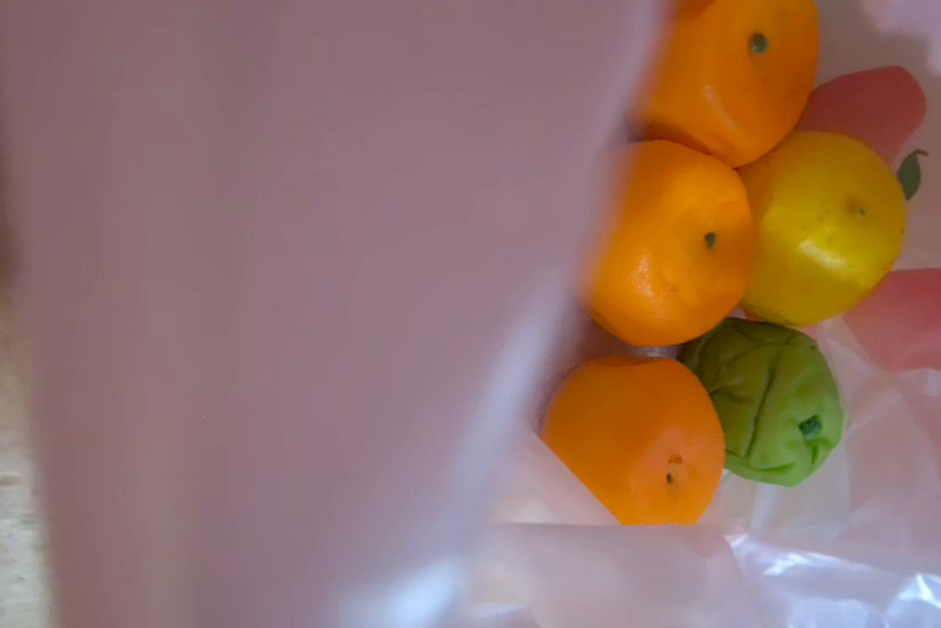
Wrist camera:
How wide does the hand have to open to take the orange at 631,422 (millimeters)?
About 72 mm, judging by the image.
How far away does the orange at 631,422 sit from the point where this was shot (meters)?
The orange at 631,422 sits about 0.222 m away.
